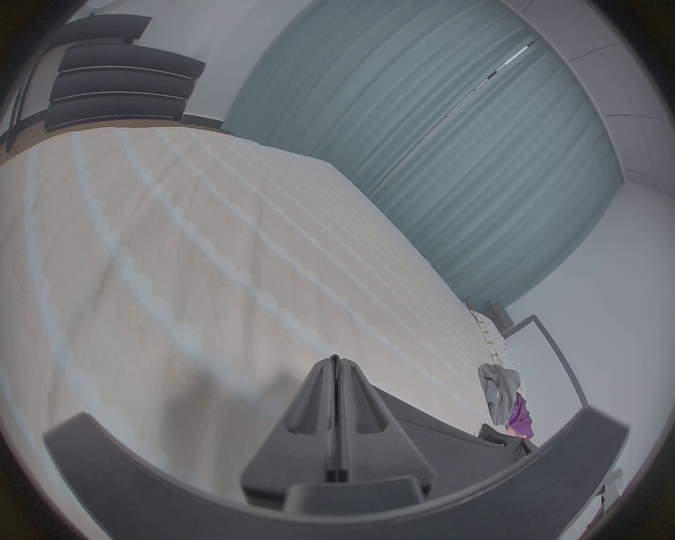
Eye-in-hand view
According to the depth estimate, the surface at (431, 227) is 1.290 m from the camera.
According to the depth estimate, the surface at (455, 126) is 0.908 m from the camera.
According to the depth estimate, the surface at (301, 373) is 0.149 m from the camera.
